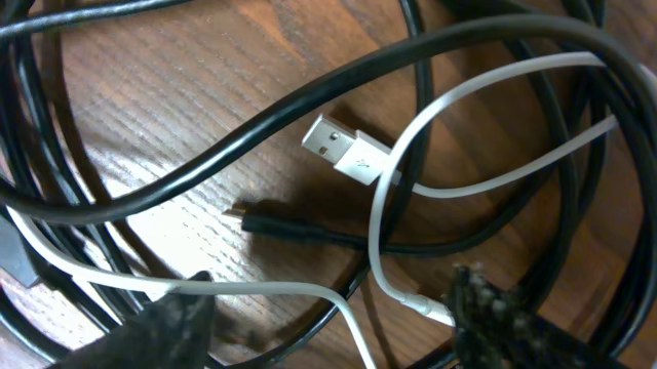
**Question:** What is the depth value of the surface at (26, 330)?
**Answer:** 11.7 cm

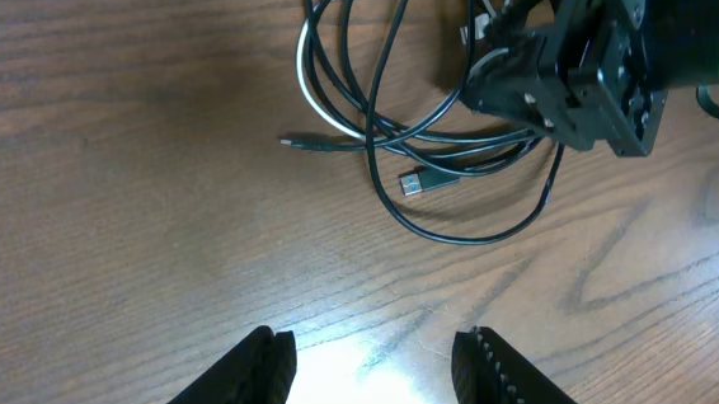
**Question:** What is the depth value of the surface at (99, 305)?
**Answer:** 23.3 cm

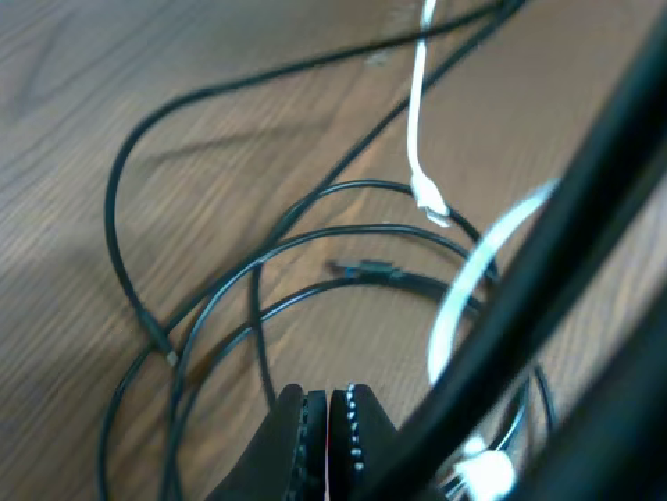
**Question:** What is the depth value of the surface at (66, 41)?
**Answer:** 34.6 cm

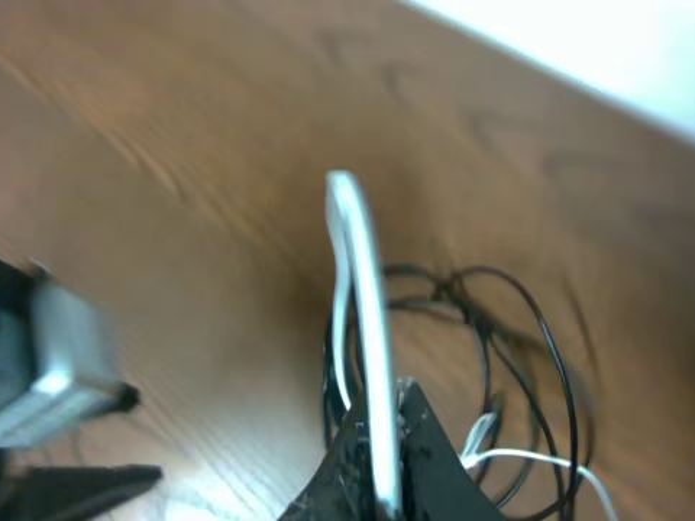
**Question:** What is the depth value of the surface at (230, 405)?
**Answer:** 42.7 cm

